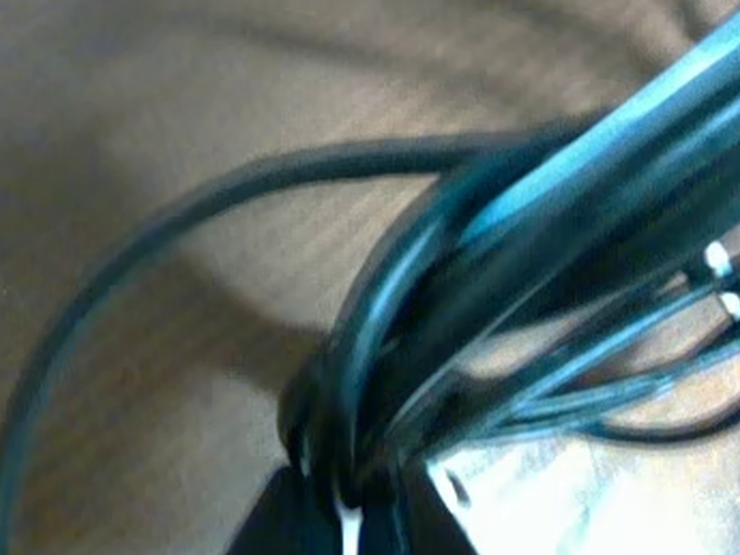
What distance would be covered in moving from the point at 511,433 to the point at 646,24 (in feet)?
0.372

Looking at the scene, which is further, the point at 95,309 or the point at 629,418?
the point at 629,418

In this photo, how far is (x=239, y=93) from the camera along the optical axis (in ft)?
0.498

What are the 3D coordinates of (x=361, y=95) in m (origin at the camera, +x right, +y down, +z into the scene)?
(-0.002, -0.042, 0.159)

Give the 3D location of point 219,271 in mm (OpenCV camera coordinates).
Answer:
(-32, -1, 145)

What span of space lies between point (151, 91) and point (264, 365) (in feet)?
0.207

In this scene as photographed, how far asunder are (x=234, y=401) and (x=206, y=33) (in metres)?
0.080

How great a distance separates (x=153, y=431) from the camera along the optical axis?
0.138m

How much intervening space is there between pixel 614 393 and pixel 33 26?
151mm

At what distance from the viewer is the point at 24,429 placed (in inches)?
5.18

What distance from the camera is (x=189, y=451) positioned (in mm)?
139

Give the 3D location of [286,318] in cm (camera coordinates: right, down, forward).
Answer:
(-1.8, 0.9, 14.8)

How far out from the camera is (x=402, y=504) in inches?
3.17

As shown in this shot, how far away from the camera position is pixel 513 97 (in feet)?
0.555

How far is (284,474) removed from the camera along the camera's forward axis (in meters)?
0.089

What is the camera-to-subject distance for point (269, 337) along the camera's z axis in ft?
0.479

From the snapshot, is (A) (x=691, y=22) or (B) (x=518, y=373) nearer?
(B) (x=518, y=373)

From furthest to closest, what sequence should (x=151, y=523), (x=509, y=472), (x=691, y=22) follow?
(x=691, y=22), (x=509, y=472), (x=151, y=523)

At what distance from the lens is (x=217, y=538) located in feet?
0.453

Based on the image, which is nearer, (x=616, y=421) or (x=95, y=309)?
(x=95, y=309)

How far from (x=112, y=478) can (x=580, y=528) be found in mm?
101

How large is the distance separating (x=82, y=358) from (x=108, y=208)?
31 millimetres

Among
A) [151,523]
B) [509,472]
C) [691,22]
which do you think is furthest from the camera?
[691,22]
